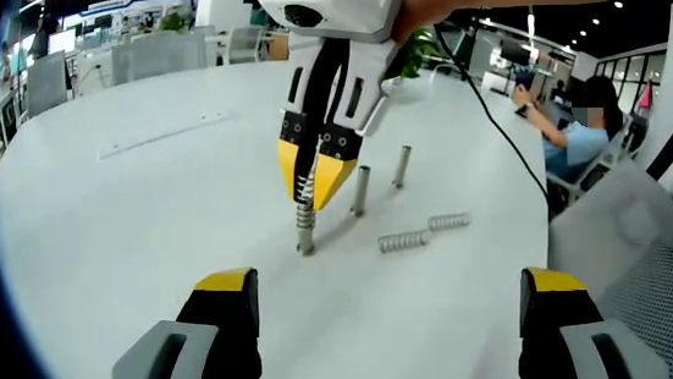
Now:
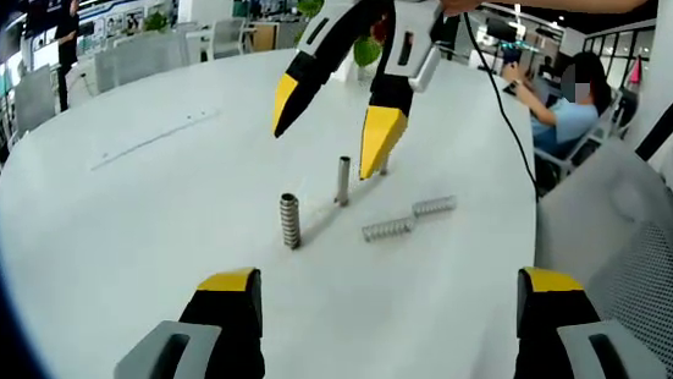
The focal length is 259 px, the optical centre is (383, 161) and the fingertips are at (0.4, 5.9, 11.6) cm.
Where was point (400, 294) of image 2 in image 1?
[413, 305]
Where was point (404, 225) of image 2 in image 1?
[420, 238]
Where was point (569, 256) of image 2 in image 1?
[579, 273]
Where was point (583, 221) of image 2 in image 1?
[593, 240]
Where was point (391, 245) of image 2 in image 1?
[406, 257]
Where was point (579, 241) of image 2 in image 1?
[589, 259]
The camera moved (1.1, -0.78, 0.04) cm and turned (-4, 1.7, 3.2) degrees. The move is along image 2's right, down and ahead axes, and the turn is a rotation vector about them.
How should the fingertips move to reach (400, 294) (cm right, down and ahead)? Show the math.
Same point in image 1: (413, 305)
Lens distortion: too large to triangulate
Estimated depth ≈ 20.0 cm
Right of the camera ≈ 1.4 cm
Down from the camera ≈ 11.3 cm
From the fingertips = (right, down, depth) - fingertips = (1.4, 11.3, 20.0) - (0.4, 5.9, 11.6) = (1.0, 5.4, 8.4) cm
Would the fingertips close on that exact spot? no
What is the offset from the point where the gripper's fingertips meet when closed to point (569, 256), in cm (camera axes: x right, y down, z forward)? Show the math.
Same point in image 1: (579, 273)
Lens distortion: too large to triangulate
Estimated depth ≈ 22.7 cm
Right of the camera ≈ 21.4 cm
Down from the camera ≈ 10.9 cm
From the fingertips = (right, down, depth) - fingertips = (21.4, 10.9, 22.7) - (0.4, 5.9, 11.6) = (21.0, 5.0, 11.1) cm
Would the fingertips close on that exact spot? no
